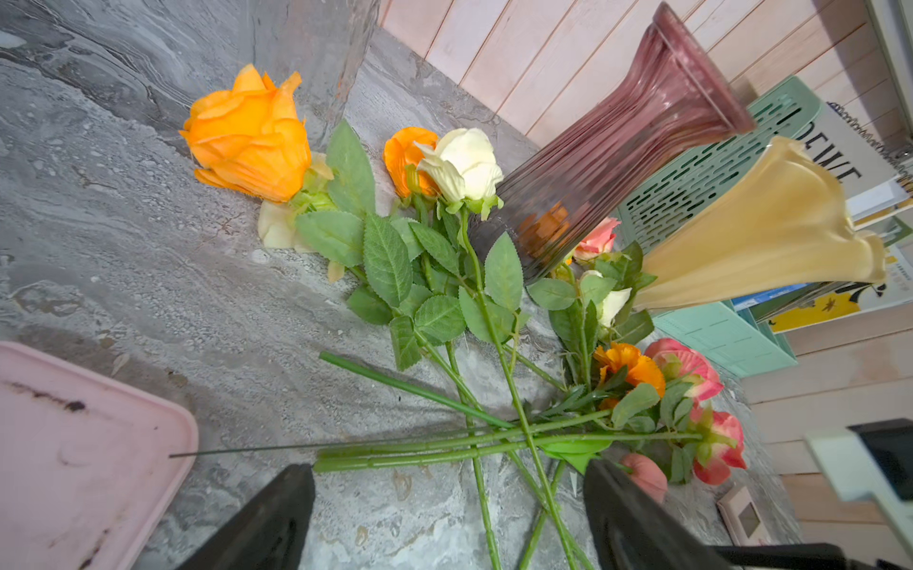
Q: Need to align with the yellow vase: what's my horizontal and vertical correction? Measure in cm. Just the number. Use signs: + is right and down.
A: (+28.5, -0.3)
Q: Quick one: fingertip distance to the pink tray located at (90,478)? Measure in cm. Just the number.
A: 13.4
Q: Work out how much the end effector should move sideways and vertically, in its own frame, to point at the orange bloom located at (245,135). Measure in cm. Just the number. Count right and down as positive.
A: (-9.8, -8.1)
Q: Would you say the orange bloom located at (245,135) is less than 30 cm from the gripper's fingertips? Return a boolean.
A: True
